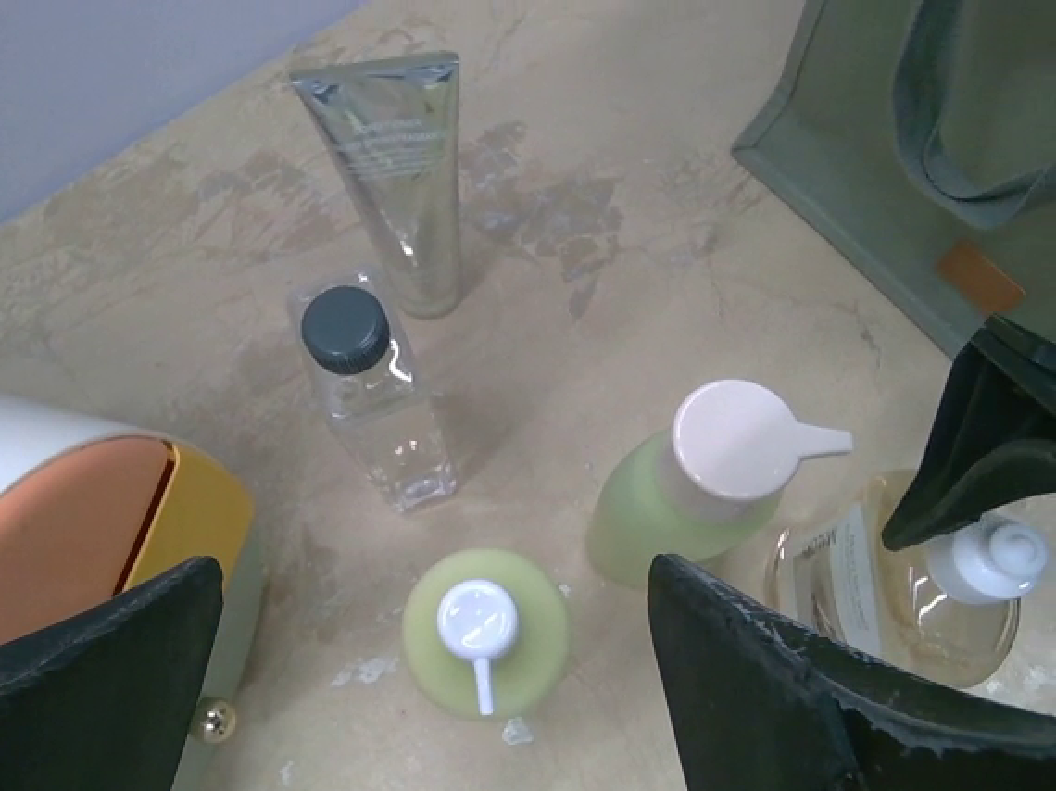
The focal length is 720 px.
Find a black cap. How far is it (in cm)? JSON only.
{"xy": [345, 325], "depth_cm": 29.6}
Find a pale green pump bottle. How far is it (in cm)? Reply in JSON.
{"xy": [704, 482], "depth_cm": 26.4}
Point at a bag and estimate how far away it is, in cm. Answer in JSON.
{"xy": [905, 128], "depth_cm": 34.2}
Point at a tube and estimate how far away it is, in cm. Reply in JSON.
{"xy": [386, 112], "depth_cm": 33.6}
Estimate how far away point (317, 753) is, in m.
0.414
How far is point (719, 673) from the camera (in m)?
0.107
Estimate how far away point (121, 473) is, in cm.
26.1
